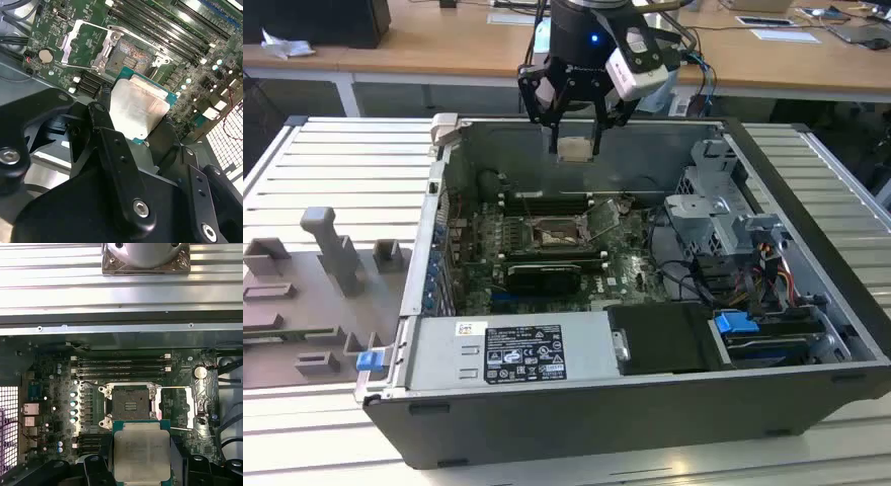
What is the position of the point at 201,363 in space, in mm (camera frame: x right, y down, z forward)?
(131, -1, 322)

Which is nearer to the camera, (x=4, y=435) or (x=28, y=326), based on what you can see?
(x=28, y=326)

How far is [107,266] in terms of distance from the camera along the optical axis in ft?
1.181

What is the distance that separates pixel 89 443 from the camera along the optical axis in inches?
12.45

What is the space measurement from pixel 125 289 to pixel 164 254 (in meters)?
0.086

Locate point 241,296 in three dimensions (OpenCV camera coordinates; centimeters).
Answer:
(21.3, -12.1, 34.9)

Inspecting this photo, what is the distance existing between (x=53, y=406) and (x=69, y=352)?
0.295 feet

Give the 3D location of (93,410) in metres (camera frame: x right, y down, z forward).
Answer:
(-0.045, 0.075, 0.324)

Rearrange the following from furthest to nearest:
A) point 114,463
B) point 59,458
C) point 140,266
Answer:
point 140,266 > point 59,458 > point 114,463

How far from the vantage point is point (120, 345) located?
0.997ft

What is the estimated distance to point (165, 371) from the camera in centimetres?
31.5

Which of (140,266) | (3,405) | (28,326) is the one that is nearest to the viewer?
(28,326)

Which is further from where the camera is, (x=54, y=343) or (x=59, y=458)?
(x=59, y=458)

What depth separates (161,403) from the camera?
31.9 centimetres

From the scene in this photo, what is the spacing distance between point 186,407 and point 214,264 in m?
0.266

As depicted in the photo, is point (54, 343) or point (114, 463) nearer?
point (114, 463)

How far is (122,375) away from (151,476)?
189 mm

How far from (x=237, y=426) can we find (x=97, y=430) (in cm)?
23.2

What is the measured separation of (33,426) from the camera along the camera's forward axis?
308 millimetres

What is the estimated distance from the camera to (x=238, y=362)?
12.87 inches

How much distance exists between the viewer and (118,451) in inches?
6.07

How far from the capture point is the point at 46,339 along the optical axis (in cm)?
26.4

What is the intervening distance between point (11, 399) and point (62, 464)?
0.214 metres
